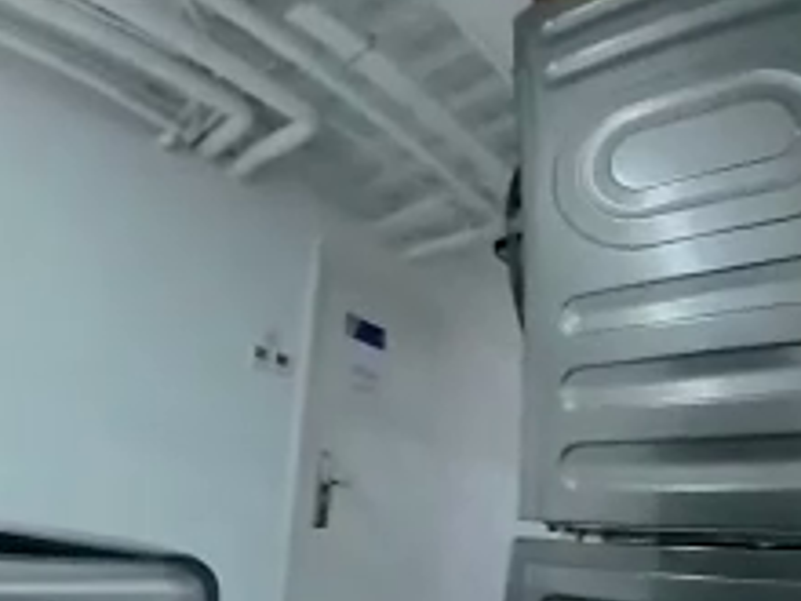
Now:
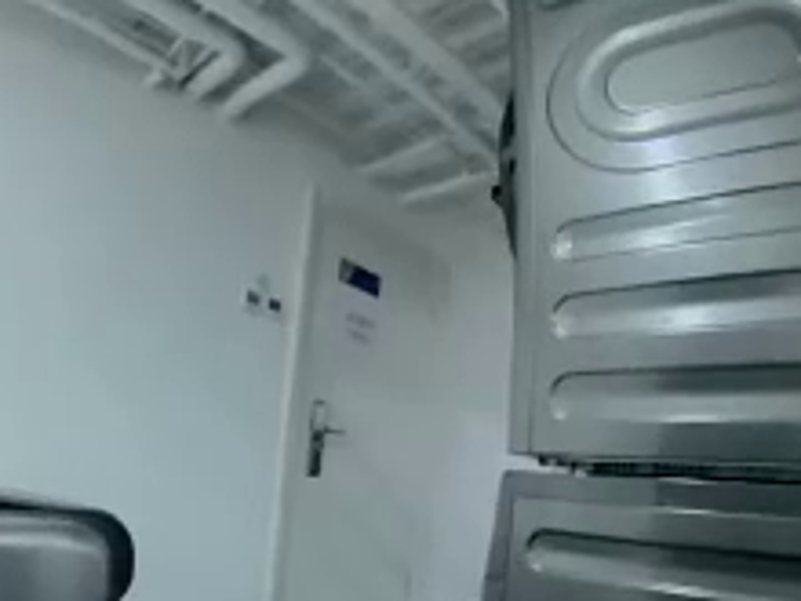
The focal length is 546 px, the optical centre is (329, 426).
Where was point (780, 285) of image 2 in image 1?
[780, 357]
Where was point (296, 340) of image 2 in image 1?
[303, 393]
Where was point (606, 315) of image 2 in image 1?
[612, 387]
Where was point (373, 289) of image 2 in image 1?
[377, 342]
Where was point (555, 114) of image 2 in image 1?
[561, 191]
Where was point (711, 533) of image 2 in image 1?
[715, 597]
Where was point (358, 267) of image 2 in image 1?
[363, 321]
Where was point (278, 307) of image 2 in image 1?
[285, 362]
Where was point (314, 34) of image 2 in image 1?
[322, 98]
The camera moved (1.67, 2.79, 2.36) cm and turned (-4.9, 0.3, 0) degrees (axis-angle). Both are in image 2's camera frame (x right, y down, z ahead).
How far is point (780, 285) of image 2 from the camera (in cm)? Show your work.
Same point in image 1: (780, 357)
Lens distortion: too large to triangulate
Estimated depth ≈ 42.9 cm
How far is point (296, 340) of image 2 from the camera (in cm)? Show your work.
Same point in image 1: (303, 393)
Lens distortion: small
Without the rotation = (303, 393) rotated by (4.9, -0.3, 0) degrees = (300, 346)
Shift in y = 346 - 340 = 6 px, too small to triangulate
Estimated depth ≈ 225.3 cm
